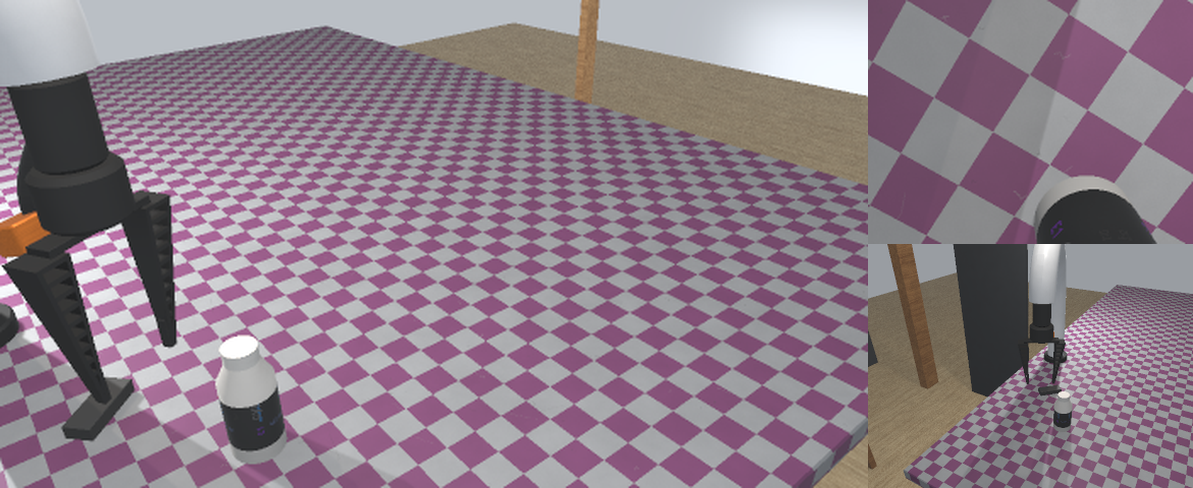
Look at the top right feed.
1. How much distance separates the camera from the spot at <1070, 149>?
222 millimeters.
2. How much greater is the camera distance to the spot at <988, 211> than to the bottle seen at <1118, 235>?
52 millimeters.
3. Could you tell me how far apart the bottle seen at <1118, 235> and the spot at <1045, 71> really are?
76 millimeters.
4. How far does the camera sit from the spot at <1045, 71>?
210 millimeters.
5. How much distance lies between the spot at <988, 211> and the spot at <1062, 43>, point to point?
87 millimeters.
6. Need depth of the spot at <1085, 149> from the camera.
222 millimeters.
7. depth of the spot at <1062, 43>
207 millimeters.
